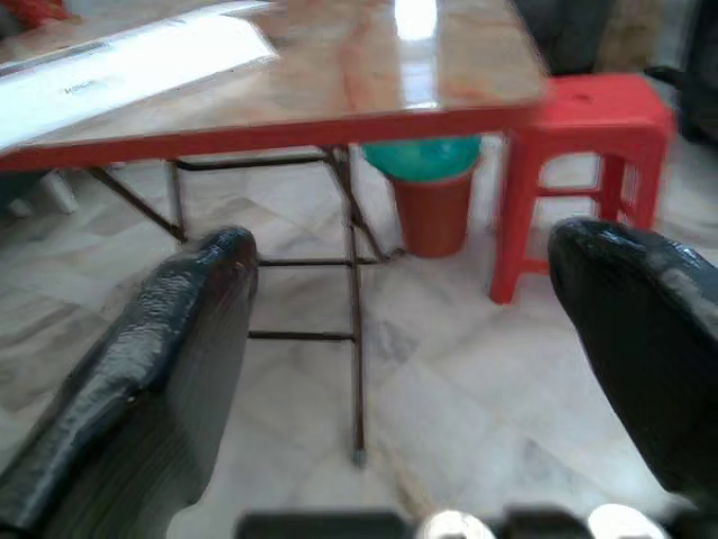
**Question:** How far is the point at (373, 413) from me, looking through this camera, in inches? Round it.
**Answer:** 35 inches

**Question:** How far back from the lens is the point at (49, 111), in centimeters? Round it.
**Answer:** 35 centimeters

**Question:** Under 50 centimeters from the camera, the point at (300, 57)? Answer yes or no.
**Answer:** yes

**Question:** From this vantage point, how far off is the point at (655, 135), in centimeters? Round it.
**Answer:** 82 centimeters

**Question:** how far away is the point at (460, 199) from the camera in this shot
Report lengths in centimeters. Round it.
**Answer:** 108 centimeters

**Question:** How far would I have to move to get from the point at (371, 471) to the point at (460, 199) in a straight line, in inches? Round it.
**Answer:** 25 inches

